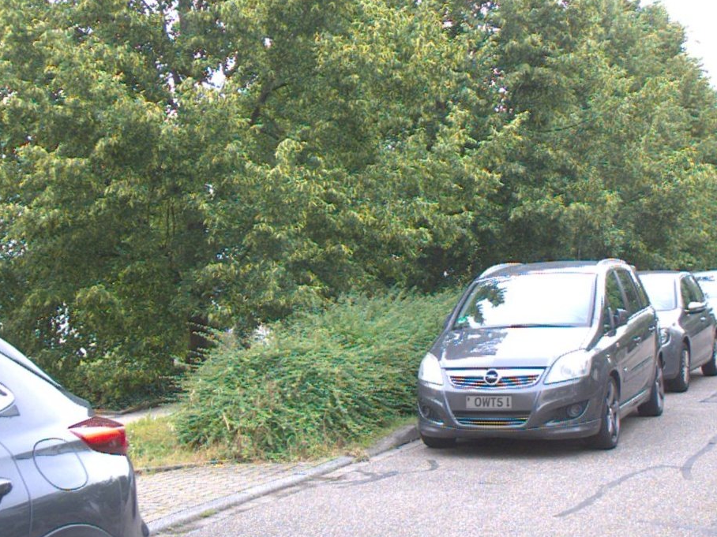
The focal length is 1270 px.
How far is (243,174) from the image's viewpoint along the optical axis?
1471 centimetres

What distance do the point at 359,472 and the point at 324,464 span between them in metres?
0.43

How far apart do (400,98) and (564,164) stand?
9775 millimetres

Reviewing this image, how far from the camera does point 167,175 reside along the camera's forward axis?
14.4 metres

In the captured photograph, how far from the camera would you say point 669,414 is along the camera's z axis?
13772mm

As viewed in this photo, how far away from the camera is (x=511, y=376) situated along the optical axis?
1120 centimetres

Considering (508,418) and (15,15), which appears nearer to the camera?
(508,418)

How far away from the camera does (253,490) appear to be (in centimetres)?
937

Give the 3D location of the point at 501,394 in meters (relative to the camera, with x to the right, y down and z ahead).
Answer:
(1.19, 1.01, 10.78)

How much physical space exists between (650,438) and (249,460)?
11.9 feet

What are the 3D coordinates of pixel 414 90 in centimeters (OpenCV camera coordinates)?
(68, -208, 1569)

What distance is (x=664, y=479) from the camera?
31.1 ft

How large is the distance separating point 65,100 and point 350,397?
5162 millimetres

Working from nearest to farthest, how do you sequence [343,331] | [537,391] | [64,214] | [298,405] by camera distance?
[537,391]
[298,405]
[343,331]
[64,214]

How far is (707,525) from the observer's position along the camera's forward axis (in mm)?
7832

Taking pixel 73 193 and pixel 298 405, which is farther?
pixel 73 193

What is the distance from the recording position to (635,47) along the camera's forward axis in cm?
3775

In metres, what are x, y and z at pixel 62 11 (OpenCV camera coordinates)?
(-3.51, -2.92, 14.91)

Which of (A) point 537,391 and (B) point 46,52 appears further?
(B) point 46,52

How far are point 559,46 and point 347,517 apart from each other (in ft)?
56.1

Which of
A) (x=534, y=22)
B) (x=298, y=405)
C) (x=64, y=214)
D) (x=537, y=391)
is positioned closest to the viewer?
(x=537, y=391)

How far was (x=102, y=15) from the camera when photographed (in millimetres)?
15050

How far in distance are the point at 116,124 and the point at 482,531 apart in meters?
7.75
